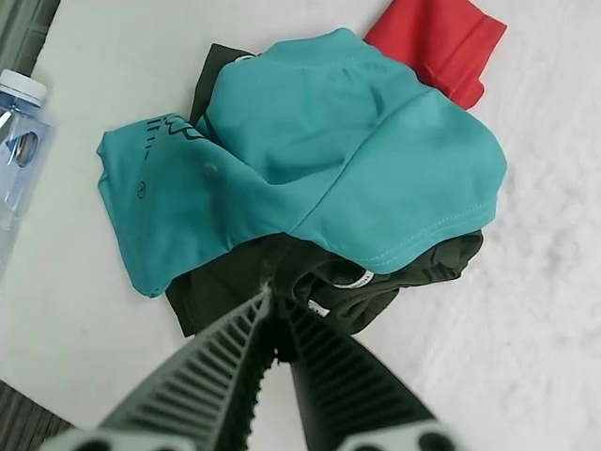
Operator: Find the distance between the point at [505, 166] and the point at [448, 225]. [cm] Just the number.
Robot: 4.5
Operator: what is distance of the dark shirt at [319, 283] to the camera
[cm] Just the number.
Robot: 26.5
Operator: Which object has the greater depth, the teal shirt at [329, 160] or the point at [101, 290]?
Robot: point at [101, 290]
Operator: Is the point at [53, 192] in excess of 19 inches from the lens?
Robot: No
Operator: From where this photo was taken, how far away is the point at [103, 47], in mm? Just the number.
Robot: 360
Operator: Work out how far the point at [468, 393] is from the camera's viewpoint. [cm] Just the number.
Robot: 26.7
